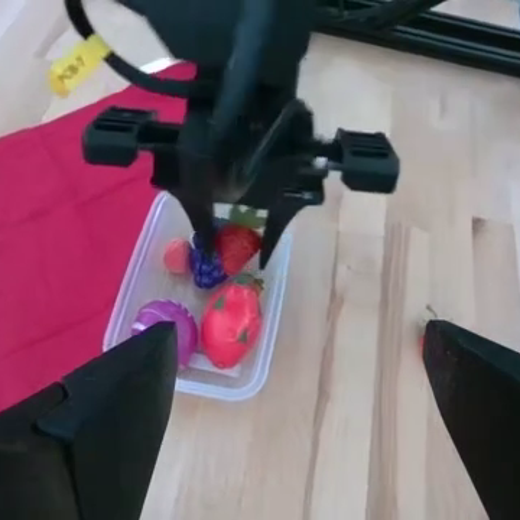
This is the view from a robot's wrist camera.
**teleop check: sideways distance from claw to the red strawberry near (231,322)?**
0.034 m left

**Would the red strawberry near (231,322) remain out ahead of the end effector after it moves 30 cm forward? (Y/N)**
N

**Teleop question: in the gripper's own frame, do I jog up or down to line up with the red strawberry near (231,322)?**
down

